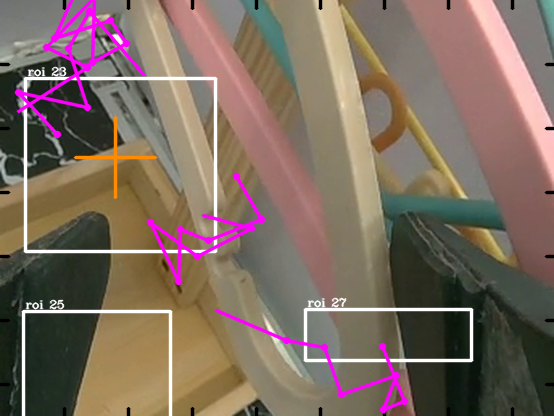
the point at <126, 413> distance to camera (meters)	0.496
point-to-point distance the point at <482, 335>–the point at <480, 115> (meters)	0.044
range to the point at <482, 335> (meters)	0.096
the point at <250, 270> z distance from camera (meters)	0.611
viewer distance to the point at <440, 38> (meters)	0.119
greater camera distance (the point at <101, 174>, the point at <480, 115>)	point at <101, 174>
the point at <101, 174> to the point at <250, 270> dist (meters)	0.167
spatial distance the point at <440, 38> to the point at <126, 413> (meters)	0.445
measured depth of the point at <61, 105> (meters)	0.602
